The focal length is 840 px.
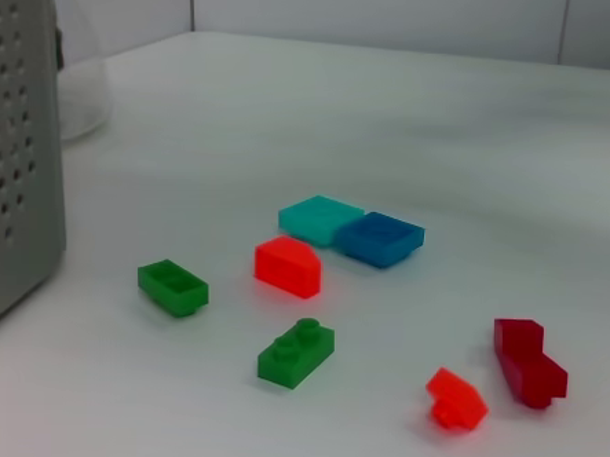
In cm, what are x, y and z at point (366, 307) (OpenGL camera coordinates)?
(2.6, -3.4, -35.6)

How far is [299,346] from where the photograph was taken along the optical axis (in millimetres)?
308

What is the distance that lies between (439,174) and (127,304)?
23.5 cm

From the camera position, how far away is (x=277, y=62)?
0.790 m

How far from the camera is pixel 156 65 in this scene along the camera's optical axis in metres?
0.767

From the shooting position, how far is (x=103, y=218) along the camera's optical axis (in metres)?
0.440

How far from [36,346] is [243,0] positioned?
64.2 cm

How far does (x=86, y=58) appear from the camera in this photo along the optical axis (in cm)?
60.2

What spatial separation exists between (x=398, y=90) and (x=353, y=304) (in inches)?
15.09

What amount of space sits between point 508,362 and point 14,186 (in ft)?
0.646

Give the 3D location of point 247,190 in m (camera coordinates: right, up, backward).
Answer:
(-0.033, 0.022, -0.481)

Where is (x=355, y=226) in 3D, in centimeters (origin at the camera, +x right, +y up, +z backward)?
(2.5, 0.1, -40.4)

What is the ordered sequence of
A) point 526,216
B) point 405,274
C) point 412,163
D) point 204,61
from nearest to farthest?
point 405,274, point 526,216, point 412,163, point 204,61

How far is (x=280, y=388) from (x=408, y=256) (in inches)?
5.00

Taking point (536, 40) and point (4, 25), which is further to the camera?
point (536, 40)

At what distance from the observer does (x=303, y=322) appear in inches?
12.44

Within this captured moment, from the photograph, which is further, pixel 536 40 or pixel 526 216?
pixel 536 40

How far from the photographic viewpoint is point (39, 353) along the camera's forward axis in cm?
31.8

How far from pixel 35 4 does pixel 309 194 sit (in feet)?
0.654

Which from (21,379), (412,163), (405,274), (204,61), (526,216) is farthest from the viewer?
(204,61)

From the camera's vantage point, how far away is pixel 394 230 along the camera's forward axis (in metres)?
0.399

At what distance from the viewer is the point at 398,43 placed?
86.7 centimetres

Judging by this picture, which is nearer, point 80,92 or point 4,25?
point 4,25
